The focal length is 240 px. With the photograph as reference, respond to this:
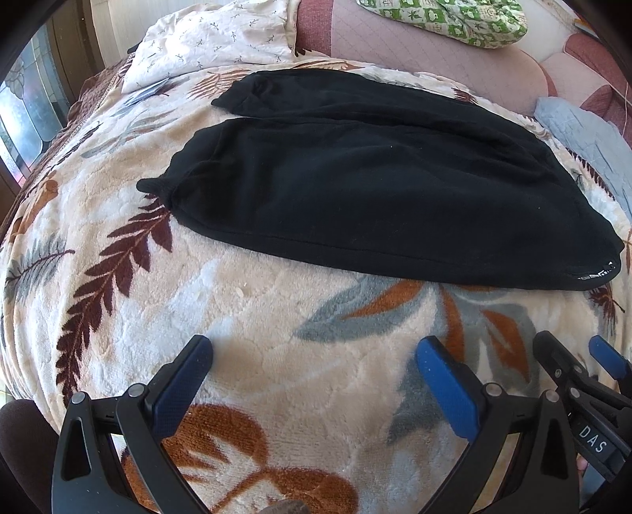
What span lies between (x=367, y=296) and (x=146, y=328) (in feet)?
0.392

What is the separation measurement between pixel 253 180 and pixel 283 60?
0.377 meters

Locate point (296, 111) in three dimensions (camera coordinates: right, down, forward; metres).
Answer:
(-0.018, -0.153, 0.205)

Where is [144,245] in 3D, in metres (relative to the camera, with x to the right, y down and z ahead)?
(-0.109, -0.014, 0.127)

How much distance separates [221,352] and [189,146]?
15.7 centimetres

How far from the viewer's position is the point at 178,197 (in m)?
0.130

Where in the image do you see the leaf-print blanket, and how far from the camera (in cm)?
(256, 316), 11.4 cm

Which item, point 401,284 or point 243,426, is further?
point 401,284

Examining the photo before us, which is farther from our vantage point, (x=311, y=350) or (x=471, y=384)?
(x=311, y=350)

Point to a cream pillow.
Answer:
(221, 40)

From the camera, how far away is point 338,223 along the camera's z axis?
13.4 centimetres

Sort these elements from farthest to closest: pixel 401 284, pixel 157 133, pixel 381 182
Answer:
1. pixel 157 133
2. pixel 381 182
3. pixel 401 284

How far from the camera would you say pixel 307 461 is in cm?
8.2

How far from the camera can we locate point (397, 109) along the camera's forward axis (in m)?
0.194

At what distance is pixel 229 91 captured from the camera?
8.56 inches

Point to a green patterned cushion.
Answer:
[454,20]

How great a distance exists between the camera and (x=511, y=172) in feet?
0.584

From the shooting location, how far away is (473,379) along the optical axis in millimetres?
68

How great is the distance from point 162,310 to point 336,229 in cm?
10.6

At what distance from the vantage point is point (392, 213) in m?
0.136

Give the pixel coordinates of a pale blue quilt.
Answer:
[584, 131]
